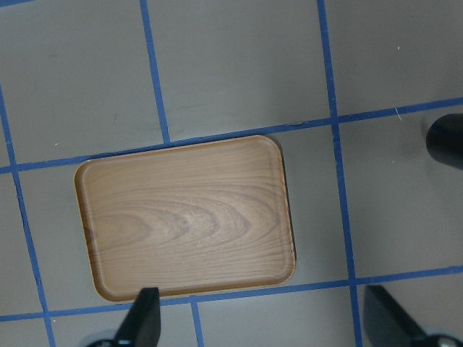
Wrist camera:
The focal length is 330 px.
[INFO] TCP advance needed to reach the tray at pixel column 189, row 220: 0.338 meters
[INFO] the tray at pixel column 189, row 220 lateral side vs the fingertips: Left
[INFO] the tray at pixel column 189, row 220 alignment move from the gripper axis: 0.079 meters to the left / 0.047 meters down
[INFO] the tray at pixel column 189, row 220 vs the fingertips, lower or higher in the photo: Higher
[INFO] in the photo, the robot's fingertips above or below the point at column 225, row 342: Above
